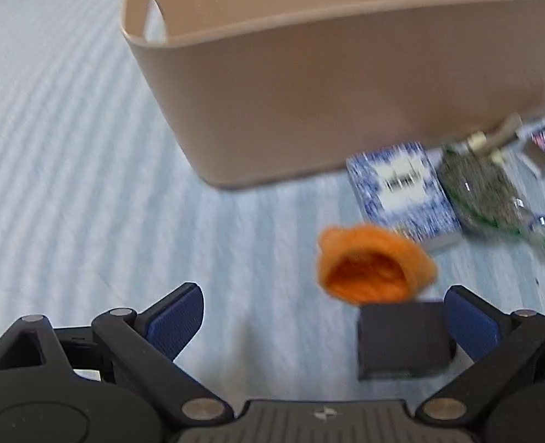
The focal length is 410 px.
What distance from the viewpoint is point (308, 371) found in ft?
0.634

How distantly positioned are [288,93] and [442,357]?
0.463ft

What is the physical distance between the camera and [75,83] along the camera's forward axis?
340 millimetres

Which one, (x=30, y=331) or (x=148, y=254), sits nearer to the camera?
(x=30, y=331)

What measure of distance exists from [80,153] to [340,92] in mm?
209

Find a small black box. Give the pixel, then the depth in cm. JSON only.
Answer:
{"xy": [405, 346], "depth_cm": 16.8}

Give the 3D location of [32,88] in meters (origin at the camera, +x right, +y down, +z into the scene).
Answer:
(-0.247, -0.126, 0.348)

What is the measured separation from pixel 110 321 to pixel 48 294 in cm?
17.5

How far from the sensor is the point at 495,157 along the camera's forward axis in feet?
0.775

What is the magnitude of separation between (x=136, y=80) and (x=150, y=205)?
13.6 centimetres

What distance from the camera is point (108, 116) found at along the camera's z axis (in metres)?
0.310

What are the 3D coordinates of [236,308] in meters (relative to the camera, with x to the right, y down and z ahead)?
(-0.020, 0.047, 0.216)

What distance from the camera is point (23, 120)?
32.5 cm

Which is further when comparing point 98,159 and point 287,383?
point 98,159

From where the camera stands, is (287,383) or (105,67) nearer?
(287,383)

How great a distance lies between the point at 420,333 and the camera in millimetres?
169

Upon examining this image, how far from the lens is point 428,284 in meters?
0.200

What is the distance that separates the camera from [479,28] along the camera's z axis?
16.6cm

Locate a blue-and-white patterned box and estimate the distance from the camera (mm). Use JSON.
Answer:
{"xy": [402, 198], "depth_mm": 212}
